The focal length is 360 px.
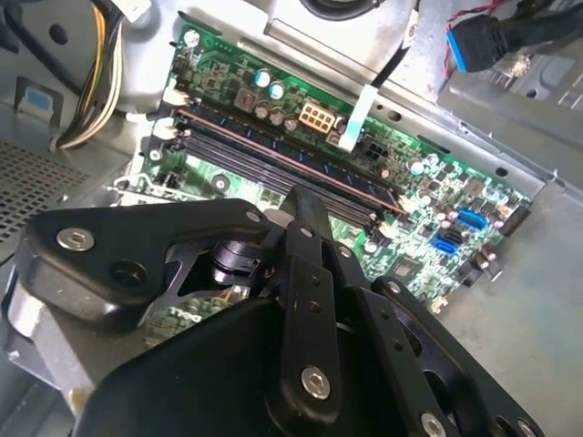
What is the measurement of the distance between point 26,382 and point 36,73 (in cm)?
18.5

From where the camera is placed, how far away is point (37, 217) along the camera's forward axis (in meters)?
0.07

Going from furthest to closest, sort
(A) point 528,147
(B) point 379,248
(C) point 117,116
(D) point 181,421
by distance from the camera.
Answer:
1. (B) point 379,248
2. (C) point 117,116
3. (A) point 528,147
4. (D) point 181,421

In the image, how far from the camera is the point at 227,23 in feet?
0.65

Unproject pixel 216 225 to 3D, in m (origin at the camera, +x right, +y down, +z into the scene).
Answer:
(-0.020, 0.002, 0.098)

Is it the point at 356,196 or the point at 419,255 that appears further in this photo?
the point at 419,255

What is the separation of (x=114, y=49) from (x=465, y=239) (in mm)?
253

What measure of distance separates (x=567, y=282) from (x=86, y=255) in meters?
0.24

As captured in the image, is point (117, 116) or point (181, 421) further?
point (117, 116)

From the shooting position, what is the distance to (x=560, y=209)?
22.3 cm

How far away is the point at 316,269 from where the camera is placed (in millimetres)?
97

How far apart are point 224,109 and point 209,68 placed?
2.3 centimetres

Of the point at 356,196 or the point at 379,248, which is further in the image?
the point at 379,248

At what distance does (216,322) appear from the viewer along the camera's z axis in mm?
76

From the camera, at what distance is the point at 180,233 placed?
8.8cm

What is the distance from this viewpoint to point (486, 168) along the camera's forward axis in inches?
9.35

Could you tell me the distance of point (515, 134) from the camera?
144 mm

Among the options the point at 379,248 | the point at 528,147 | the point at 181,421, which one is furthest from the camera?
the point at 379,248

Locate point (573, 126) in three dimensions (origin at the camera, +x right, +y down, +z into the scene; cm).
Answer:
(9.4, -3.0, 11.8)

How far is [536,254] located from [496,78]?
122mm

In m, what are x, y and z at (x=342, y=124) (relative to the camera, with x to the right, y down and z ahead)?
(0.030, -0.053, 0.205)

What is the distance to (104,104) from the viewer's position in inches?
8.31

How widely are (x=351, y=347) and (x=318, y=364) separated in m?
0.02
